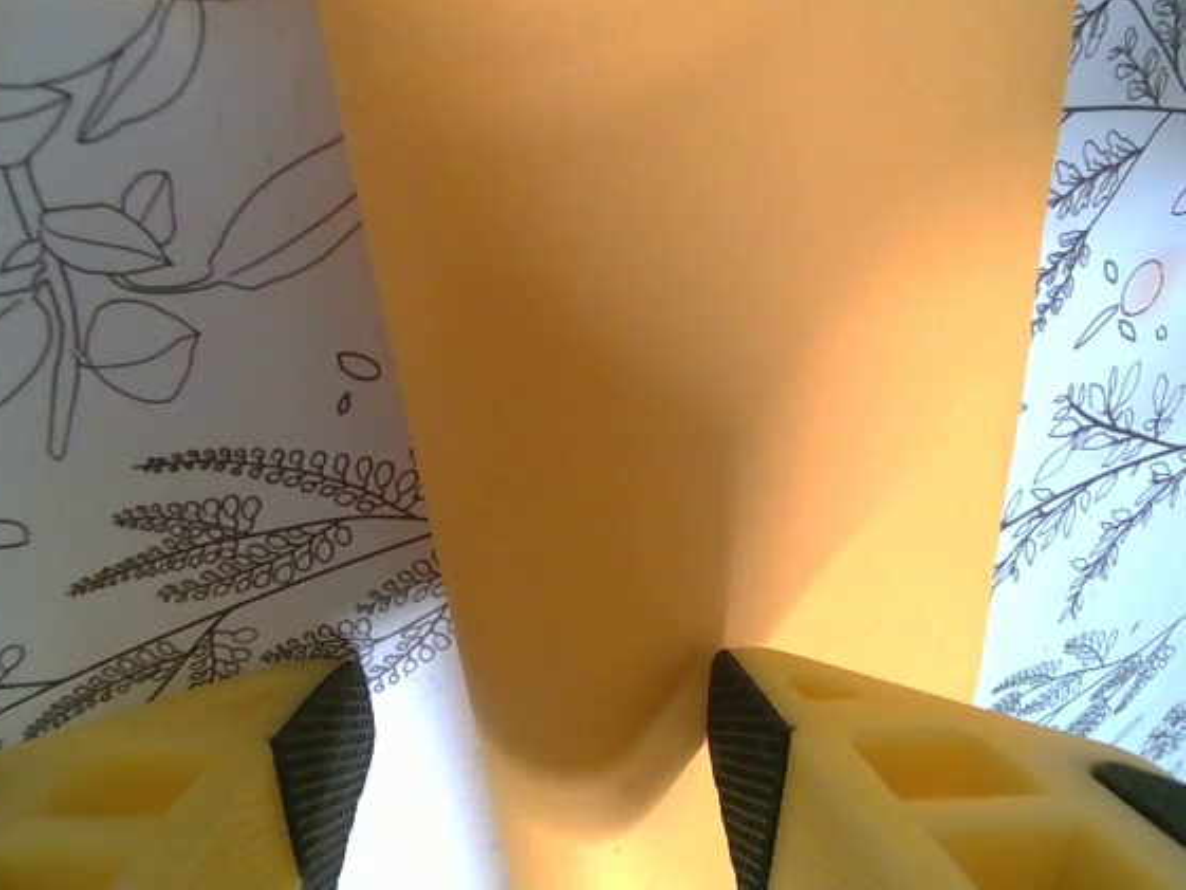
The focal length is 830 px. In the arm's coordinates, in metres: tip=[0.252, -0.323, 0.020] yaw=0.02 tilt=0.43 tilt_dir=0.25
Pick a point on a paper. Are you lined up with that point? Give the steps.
Paper: at (125, 487)
Going straight down, the gripper lands at: (516, 661)
Offset right in the image ≈ -0.037 m
Offset up in the image ≈ 0.031 m
Image right, in the arm's axes = (cos(yaw), sin(yaw)) = (cos(0.02), sin(0.02)) = (1.000, 0.020)
Image up, in the arm's axes = (-sin(yaw), cos(yaw)) = (-0.020, 1.000)
Move = offset right · image right + offset up · image up = -0.037 · (1.000, 0.020) + 0.031 · (-0.020, 1.000) = (-0.038, 0.030) m
New position = tip + move = (0.252, -0.323) + (-0.038, 0.030) = (0.214, -0.293) m
Distance to move = √((-0.038)² + 0.030²) = 0.048 m
Lined up (within 0.02 m)? 0.048 ≥ 0.02, so no
